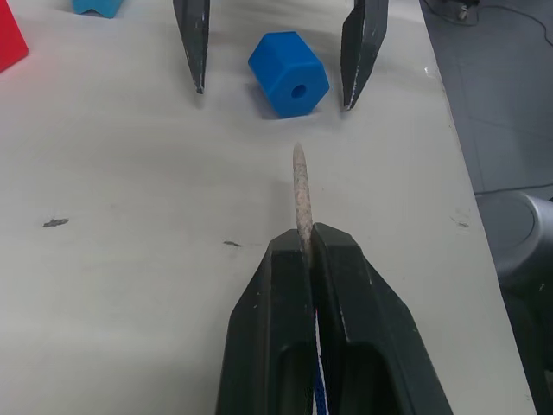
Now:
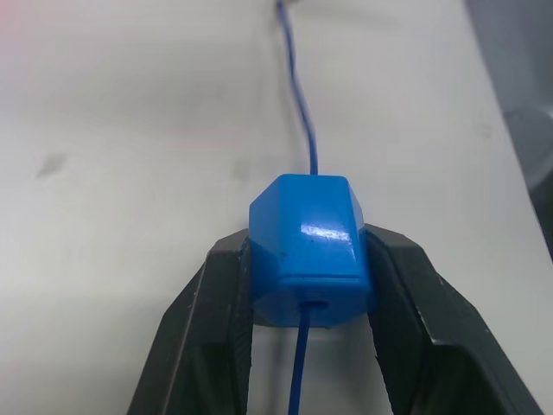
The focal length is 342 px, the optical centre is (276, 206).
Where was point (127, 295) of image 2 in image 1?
[103, 382]
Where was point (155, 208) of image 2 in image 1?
[143, 291]
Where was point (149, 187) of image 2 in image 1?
[140, 267]
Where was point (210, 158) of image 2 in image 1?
[202, 243]
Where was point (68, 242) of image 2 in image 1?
[52, 320]
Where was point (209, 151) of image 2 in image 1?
[202, 236]
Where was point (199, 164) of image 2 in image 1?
[190, 248]
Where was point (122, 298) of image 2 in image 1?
[97, 386]
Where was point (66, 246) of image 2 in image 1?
[48, 324]
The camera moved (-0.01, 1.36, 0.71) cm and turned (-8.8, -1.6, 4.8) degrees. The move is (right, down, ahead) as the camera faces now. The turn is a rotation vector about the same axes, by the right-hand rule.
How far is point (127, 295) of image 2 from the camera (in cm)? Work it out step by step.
In image 1: (103, 382)
Lens distortion: small
Without the rotation = (103, 382) rotated by (8.8, 1.6, -4.8) degrees = (138, 330)
Parallax in y = 330 - 295 = 35 px
Pixels from centre = 330 - 206 = 124 px
Depth = (focal length * move down - pixels from centre * move ahead) / parallax = (342 * 1.36 - 124 * 0.71) / 35 = (465.12 - 88.04) / 35 = 377.08 / 35 = 10.8 cm
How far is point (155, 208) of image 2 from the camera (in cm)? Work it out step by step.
In image 1: (143, 291)
Lens distortion: small
Without the rotation = (143, 291) rotated by (8.8, 1.6, -4.8) degrees = (162, 246)
Parallax in y = 246 - 208 = 38 px
Pixels from centre = 246 - 206 = 40 px
Depth = (focal length * move down - pixels from centre * move ahead) / parallax = (342 * 1.36 - 40 * 0.71) / 38 = (465.12 - 28.4) / 38 = 436.72 / 38 = 11.5 cm
